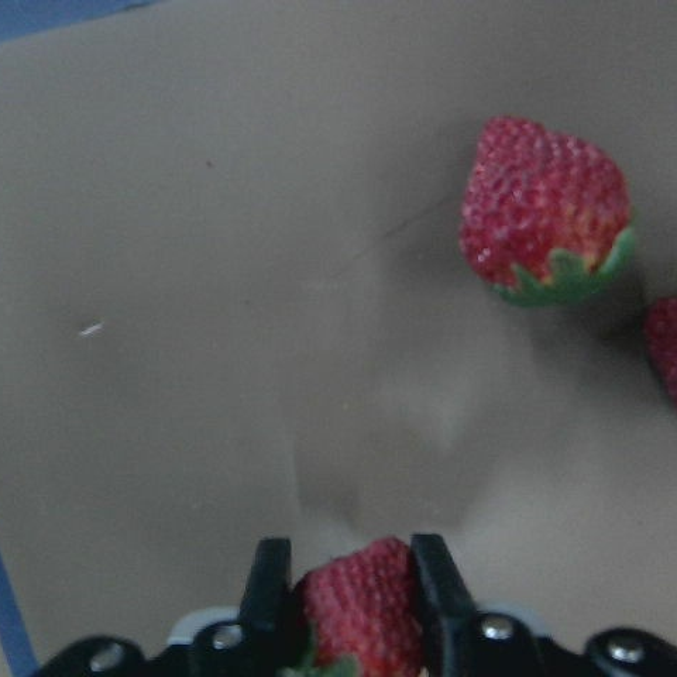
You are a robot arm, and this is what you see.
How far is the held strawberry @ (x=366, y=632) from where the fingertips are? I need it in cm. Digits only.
3

